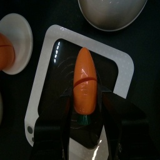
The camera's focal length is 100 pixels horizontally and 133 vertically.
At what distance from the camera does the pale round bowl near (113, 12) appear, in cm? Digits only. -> 14.9
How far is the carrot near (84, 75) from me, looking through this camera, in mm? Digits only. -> 135
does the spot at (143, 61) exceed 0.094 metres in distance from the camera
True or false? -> true
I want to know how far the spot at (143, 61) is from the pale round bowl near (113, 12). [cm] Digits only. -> 7.9
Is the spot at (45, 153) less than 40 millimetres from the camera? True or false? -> false
